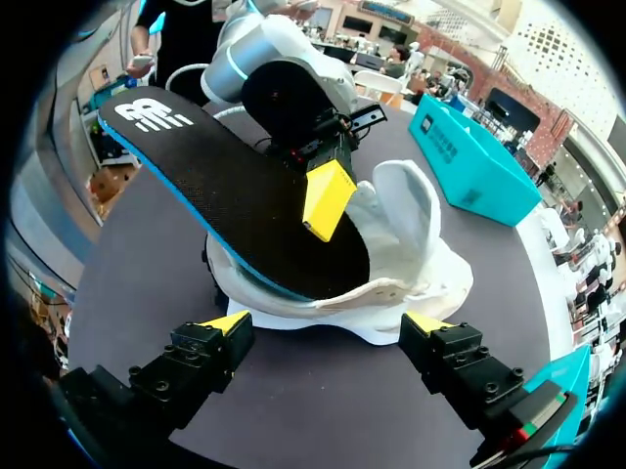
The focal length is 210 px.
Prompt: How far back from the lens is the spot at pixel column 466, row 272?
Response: 21 cm.

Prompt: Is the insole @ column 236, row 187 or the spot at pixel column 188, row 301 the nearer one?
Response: The insole @ column 236, row 187.

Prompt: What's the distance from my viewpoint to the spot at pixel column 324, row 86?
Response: 14 cm.

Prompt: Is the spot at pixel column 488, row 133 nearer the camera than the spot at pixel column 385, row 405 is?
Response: No.

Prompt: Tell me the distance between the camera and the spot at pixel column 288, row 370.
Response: 17 cm.

